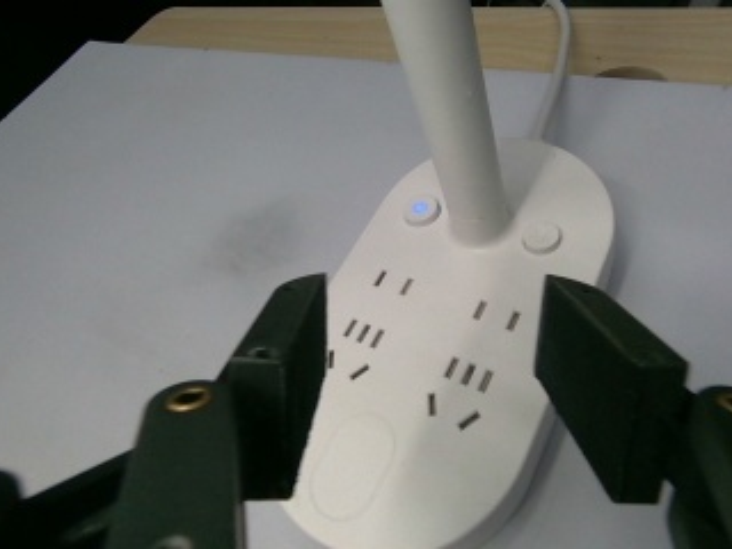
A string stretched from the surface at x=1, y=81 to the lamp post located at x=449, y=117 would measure 70.6 centimetres.
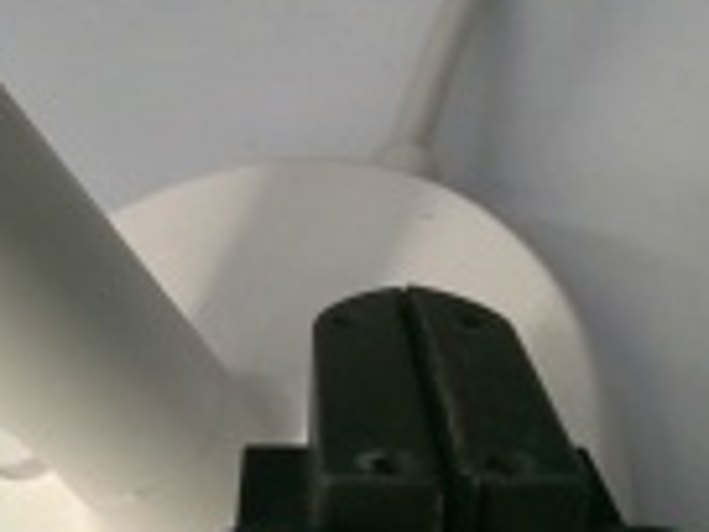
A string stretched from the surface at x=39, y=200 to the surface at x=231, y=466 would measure 4.5 centimetres.
